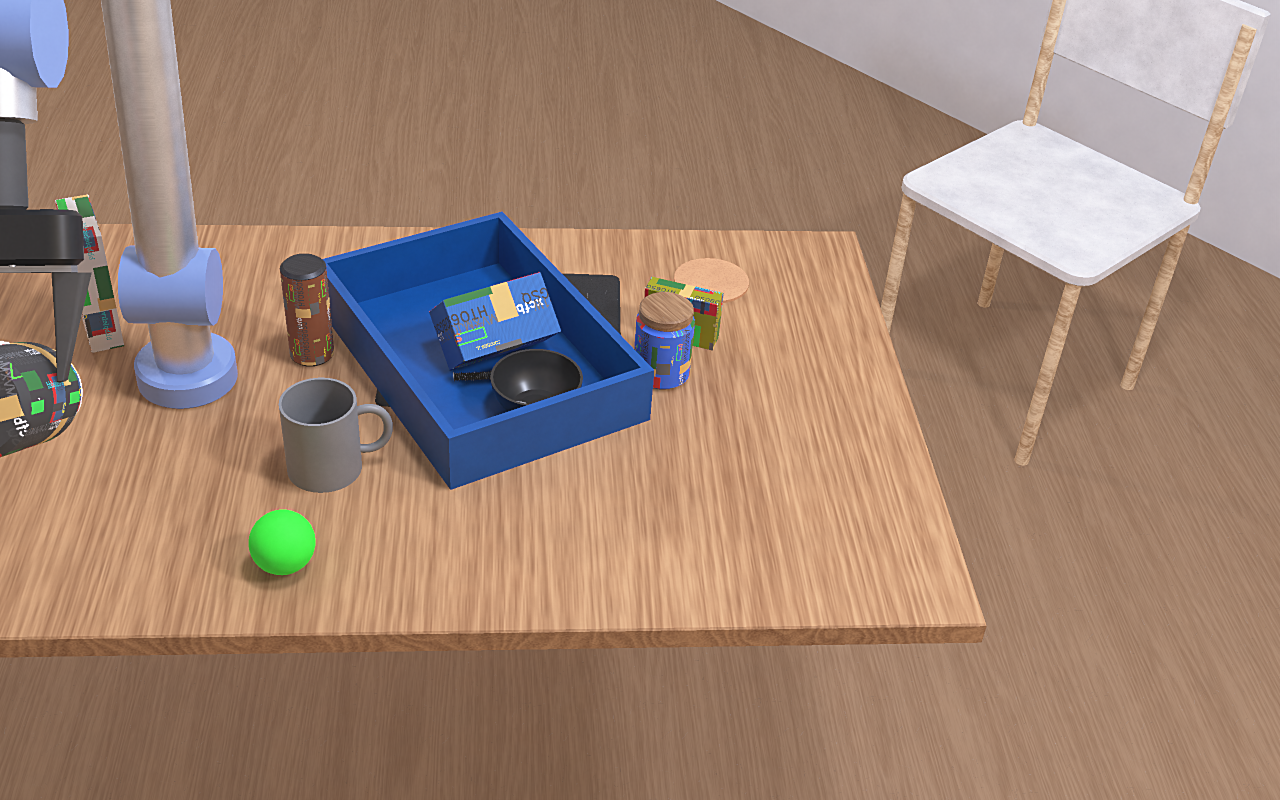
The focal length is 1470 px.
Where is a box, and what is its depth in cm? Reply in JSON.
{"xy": [494, 321], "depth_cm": 175.0}
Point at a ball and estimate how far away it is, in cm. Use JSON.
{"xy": [281, 542], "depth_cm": 146.8}
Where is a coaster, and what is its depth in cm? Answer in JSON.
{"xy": [714, 277], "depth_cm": 196.8}
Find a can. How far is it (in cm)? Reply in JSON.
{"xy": [307, 309], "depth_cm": 172.0}
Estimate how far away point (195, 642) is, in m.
1.447
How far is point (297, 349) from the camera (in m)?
1.759
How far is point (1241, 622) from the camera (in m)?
2.609
